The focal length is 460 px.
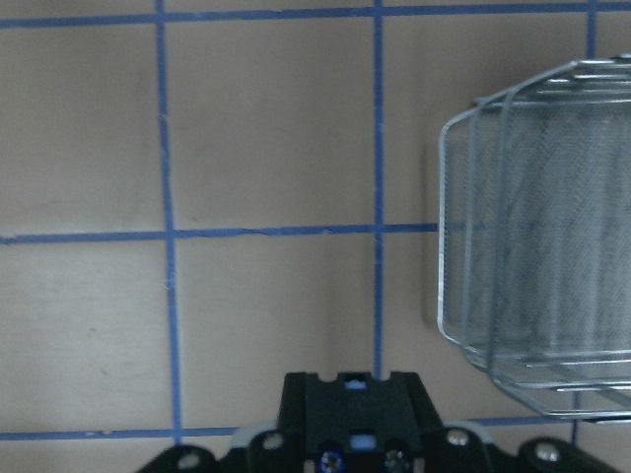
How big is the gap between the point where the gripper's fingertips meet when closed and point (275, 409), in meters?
0.42

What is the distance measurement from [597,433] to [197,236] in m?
0.53

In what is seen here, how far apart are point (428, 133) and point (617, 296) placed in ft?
0.94

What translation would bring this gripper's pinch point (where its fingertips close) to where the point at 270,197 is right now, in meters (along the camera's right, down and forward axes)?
(-0.065, -0.102, 0.356)

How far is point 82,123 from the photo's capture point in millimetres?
506

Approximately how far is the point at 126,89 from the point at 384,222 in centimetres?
32.0

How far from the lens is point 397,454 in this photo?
0.376 ft

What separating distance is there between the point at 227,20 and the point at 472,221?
34.7 cm

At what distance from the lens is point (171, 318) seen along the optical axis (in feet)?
1.74

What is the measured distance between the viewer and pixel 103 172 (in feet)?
1.68

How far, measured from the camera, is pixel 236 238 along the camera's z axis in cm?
52.1

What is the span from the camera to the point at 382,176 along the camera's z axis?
515 millimetres

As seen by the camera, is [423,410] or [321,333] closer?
[423,410]

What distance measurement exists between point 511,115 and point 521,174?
0.07 metres

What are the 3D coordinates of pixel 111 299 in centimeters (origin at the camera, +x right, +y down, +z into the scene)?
(-23.6, 7.2, 52.7)

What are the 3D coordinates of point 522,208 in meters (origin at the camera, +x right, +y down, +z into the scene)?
(0.226, -0.031, 0.507)

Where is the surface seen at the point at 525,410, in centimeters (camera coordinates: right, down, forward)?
(24.8, 20.7, 54.5)

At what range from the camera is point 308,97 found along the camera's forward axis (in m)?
0.51

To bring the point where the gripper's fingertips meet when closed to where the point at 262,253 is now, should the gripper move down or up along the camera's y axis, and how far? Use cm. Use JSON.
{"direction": "up", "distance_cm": 3.8}

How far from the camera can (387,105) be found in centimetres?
50.6

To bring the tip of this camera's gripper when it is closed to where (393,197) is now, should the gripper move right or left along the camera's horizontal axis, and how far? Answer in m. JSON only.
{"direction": "right", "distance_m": 0.074}

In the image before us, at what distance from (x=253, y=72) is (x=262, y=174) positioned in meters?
0.11

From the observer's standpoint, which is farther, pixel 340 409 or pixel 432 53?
pixel 432 53

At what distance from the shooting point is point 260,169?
51.3 cm

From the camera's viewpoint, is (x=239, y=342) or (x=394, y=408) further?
(x=239, y=342)
